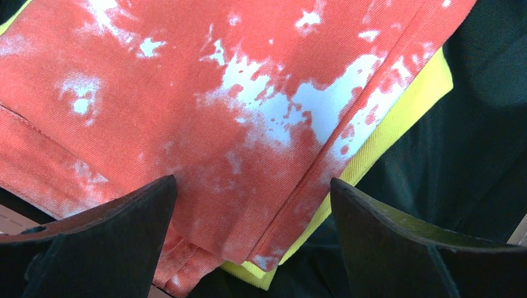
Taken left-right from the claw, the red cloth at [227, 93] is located 1.5 cm to the left.
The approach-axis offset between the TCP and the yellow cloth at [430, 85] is 6.4 cm.
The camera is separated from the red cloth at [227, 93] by 15.9 cm.
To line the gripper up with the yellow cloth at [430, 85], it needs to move 11.6 cm to the right.
